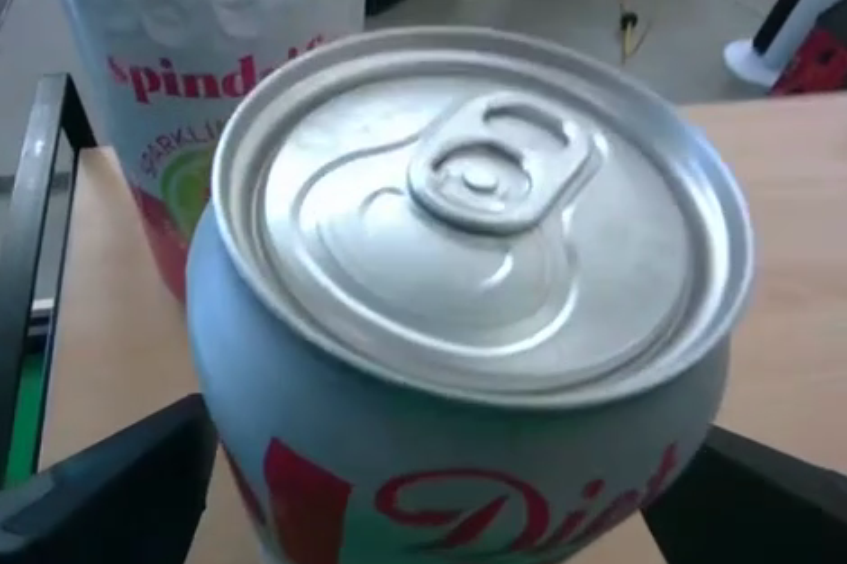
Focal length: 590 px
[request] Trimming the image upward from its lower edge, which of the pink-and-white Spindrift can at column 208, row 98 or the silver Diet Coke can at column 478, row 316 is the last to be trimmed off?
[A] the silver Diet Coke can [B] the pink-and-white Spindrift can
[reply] [B] the pink-and-white Spindrift can
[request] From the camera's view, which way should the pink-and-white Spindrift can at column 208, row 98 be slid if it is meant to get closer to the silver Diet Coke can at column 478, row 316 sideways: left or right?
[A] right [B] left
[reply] [A] right
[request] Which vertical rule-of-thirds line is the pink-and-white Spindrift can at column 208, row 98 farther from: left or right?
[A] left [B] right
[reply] [B] right
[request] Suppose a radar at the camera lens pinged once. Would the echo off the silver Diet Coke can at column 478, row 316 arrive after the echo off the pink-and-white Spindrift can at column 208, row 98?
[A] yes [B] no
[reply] [B] no
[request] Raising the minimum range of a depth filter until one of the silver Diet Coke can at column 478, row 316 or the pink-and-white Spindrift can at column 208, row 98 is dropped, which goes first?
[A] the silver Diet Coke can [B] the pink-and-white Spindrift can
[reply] [A] the silver Diet Coke can
